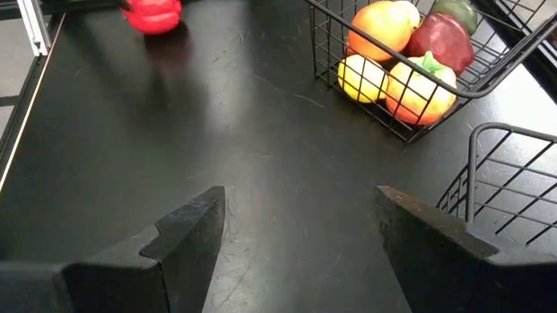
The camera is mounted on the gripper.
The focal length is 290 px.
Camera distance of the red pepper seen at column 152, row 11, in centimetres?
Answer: 42.5 centimetres.
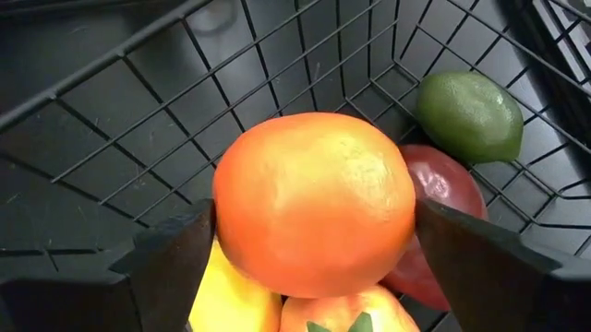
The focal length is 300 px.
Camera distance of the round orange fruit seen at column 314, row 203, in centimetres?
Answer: 8.3 centimetres.
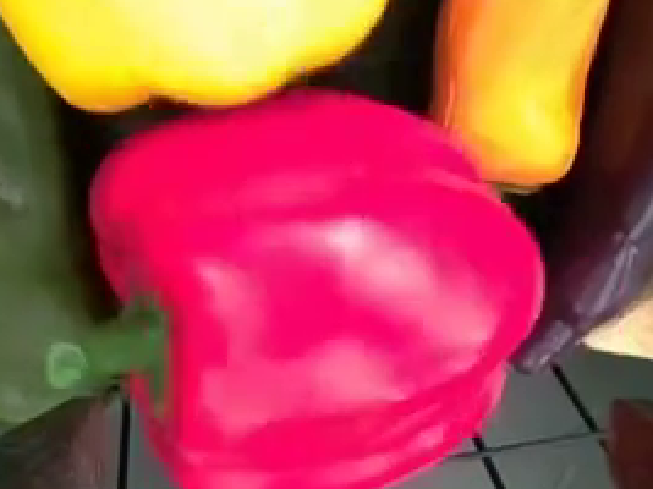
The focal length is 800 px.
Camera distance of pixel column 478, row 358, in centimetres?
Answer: 13.6 centimetres.
